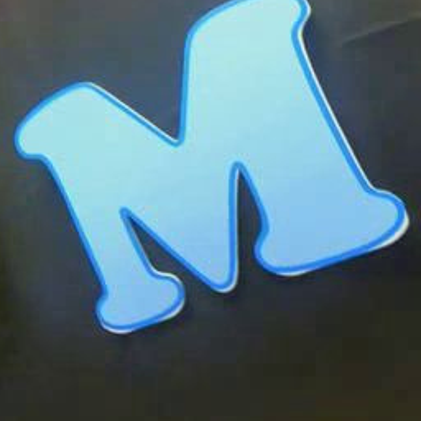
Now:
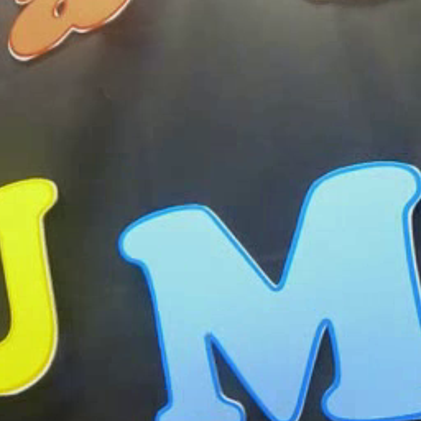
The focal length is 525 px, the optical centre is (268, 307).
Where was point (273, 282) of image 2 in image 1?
[173, 137]
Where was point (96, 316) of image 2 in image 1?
[14, 224]
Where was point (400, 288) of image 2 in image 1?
[308, 112]
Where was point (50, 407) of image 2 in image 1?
[1, 334]
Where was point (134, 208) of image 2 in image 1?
[21, 107]
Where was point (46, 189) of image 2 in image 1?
out of view
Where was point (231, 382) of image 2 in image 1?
[158, 254]
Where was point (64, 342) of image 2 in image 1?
out of view
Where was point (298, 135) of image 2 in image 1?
out of view
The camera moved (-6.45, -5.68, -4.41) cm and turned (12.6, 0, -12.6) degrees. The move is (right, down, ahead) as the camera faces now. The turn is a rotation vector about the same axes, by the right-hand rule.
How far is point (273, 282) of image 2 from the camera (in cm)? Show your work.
Match in image 1: (173, 137)
Lens distortion: too large to triangulate
Estimated depth ≈ 54.5 cm
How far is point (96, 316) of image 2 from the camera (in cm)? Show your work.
Match in image 1: (14, 224)
Lens distortion: too large to triangulate
Estimated depth ≈ 59.1 cm
